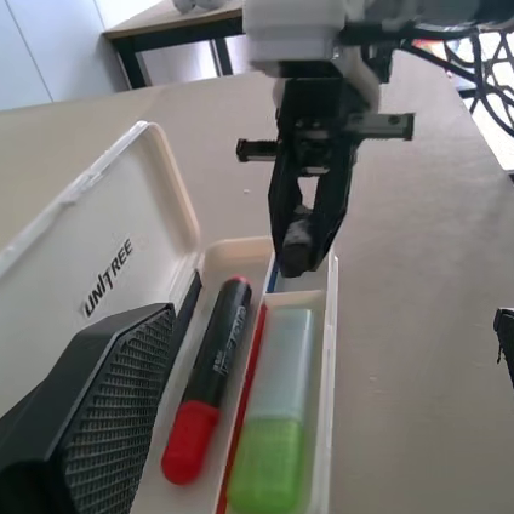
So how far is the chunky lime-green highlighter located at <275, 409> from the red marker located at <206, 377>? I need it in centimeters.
It comes to 3.9 cm.

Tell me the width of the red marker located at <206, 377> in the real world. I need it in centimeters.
Probably around 1.7 cm.

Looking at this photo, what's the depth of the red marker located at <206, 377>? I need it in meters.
I'd estimate 0.224 m.

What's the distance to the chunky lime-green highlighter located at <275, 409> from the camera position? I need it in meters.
0.207 m from the camera.

